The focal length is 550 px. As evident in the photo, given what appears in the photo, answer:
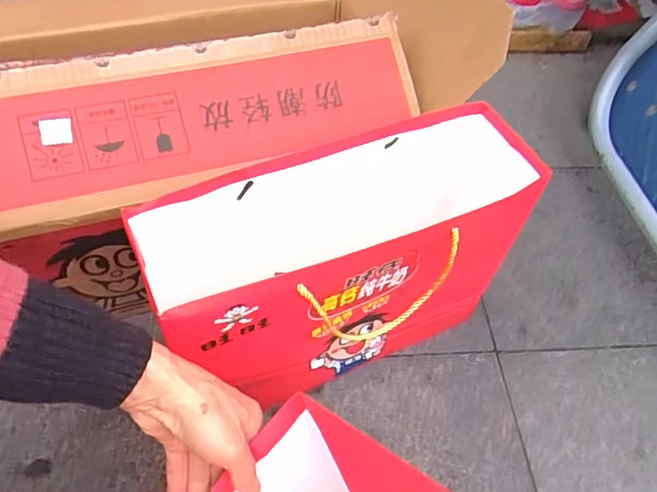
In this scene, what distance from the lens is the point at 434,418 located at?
596mm

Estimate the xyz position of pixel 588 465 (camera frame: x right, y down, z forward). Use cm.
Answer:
(27.1, 22.9, 57.7)

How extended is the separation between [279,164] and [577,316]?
43.6 cm

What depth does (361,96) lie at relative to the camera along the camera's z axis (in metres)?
0.556

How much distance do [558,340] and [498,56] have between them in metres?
0.343

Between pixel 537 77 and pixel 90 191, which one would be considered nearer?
pixel 90 191

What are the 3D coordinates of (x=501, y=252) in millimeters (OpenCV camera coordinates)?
(168, 6, 538)

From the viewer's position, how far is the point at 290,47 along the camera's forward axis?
541 mm

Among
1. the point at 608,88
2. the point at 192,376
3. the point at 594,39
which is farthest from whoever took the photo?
the point at 594,39

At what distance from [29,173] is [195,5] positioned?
0.323 meters

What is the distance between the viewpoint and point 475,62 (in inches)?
20.60

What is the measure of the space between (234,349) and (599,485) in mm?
404

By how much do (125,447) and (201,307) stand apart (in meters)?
0.269

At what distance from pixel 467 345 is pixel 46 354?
1.555 ft

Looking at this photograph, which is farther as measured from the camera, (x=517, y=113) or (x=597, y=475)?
(x=517, y=113)

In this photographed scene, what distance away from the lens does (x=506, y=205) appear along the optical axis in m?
0.457

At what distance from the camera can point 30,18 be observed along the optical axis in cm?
65.8

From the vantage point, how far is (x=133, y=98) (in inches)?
19.89

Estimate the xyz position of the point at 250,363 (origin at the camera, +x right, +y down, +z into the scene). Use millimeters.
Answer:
(-70, 106, 498)

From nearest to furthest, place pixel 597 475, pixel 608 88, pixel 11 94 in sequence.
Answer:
1. pixel 11 94
2. pixel 597 475
3. pixel 608 88

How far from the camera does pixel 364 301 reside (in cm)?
51.0

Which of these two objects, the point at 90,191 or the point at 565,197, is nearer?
the point at 90,191

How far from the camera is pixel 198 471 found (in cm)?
40.4
